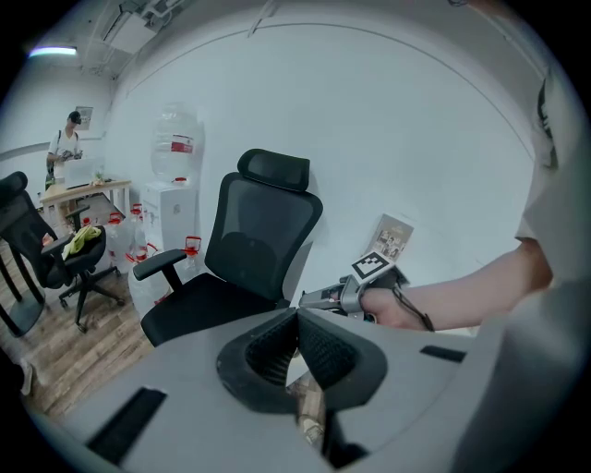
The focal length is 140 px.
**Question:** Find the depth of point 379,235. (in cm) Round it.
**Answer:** 66

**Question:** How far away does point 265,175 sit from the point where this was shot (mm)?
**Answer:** 639

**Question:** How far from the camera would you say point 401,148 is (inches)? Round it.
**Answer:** 20

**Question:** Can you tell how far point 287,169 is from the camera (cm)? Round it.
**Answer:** 61

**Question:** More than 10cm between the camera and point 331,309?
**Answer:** Yes.

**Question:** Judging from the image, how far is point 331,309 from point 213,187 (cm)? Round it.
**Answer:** 98

